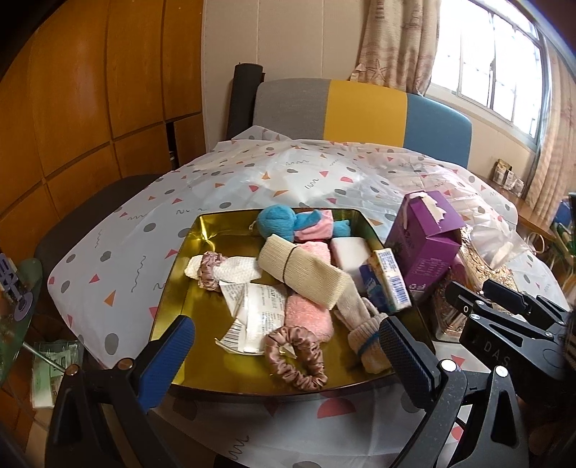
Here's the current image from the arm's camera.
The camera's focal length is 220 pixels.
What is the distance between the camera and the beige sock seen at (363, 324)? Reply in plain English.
The beige sock seen at (363, 324) sits 20.5 cm from the camera.
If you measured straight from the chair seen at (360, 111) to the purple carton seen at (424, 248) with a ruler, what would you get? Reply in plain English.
The 3D distance between the chair seen at (360, 111) and the purple carton seen at (424, 248) comes to 91.8 cm.
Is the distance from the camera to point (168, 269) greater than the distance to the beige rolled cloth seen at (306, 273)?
yes
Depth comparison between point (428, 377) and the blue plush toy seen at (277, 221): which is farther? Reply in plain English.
Of point (428, 377) and the blue plush toy seen at (277, 221), the more remote from the camera is the blue plush toy seen at (277, 221).
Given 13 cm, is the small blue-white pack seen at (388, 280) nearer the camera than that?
no
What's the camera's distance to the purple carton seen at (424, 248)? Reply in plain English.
The purple carton seen at (424, 248) has a depth from the camera of 21.5 cm.
